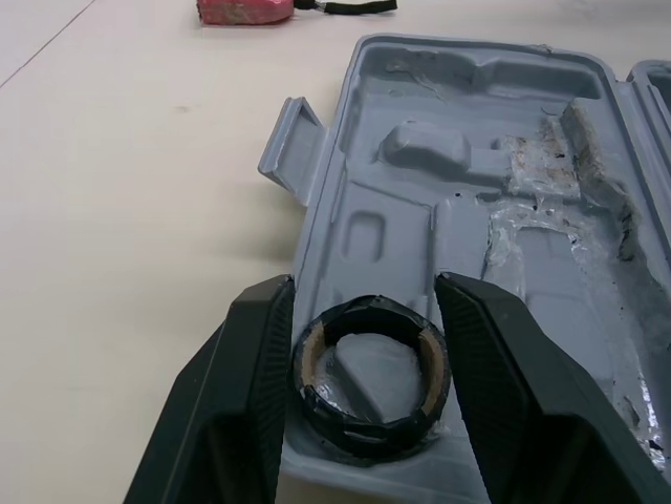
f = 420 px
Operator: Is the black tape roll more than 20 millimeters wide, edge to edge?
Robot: yes
